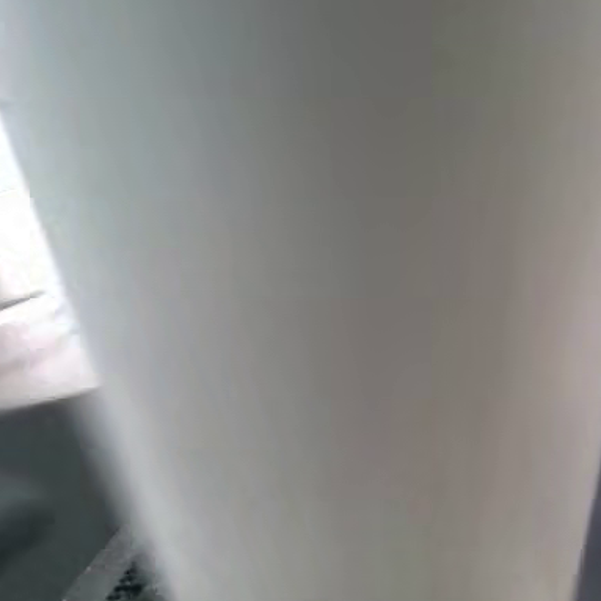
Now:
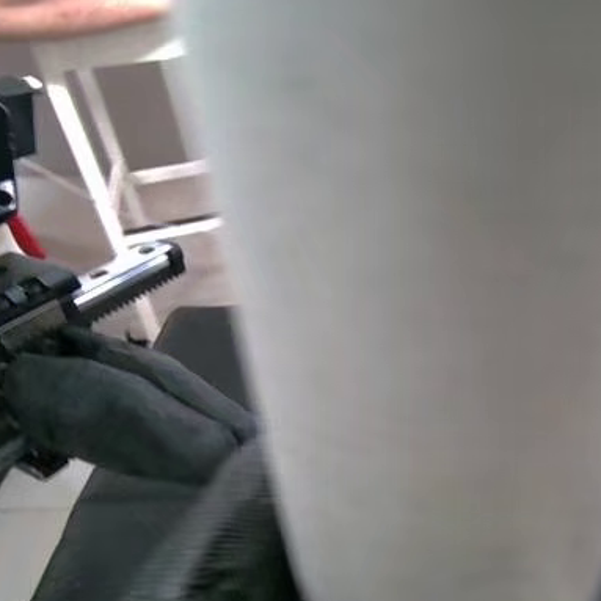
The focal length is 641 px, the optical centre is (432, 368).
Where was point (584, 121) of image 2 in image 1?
out of view
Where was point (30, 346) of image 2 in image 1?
out of view
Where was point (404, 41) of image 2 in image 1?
out of view
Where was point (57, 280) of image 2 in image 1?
out of view
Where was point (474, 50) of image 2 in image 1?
out of view
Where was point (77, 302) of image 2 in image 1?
out of view
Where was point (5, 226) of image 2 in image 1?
out of view
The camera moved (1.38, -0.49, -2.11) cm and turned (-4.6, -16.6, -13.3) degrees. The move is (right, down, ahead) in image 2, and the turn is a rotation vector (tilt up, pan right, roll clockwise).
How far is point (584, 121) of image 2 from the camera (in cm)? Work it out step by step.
Match in image 1: out of view, so can't triangulate
Estimated depth ~ 4.9 cm
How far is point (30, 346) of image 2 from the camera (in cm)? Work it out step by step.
Match in image 1: out of view, so can't triangulate
Estimated depth ~ 19.4 cm
